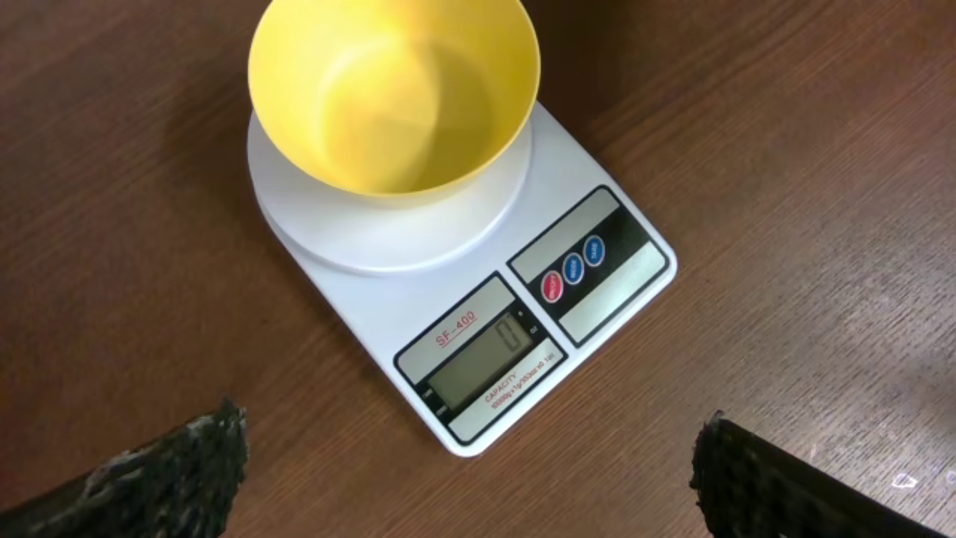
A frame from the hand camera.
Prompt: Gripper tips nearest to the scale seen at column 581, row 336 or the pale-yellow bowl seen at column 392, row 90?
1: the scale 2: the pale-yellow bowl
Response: 1

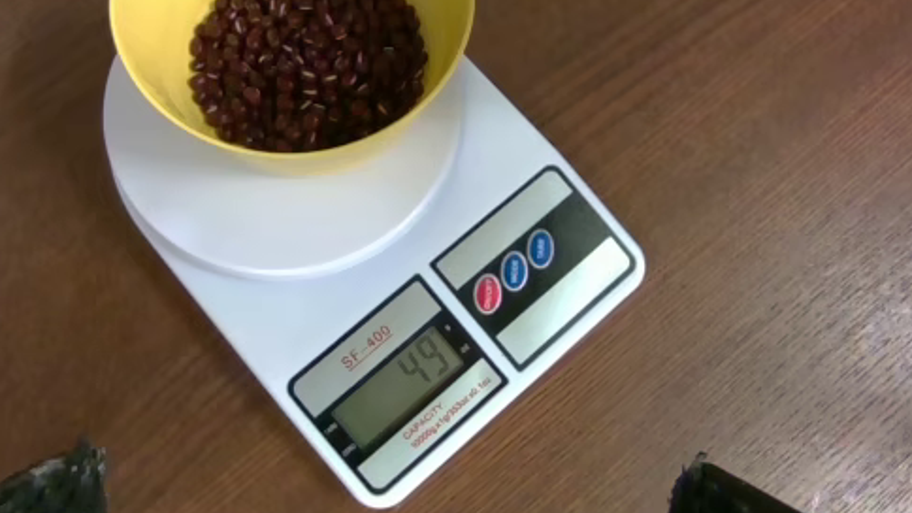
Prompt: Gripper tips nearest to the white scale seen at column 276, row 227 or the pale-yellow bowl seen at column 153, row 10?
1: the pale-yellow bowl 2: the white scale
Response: 2

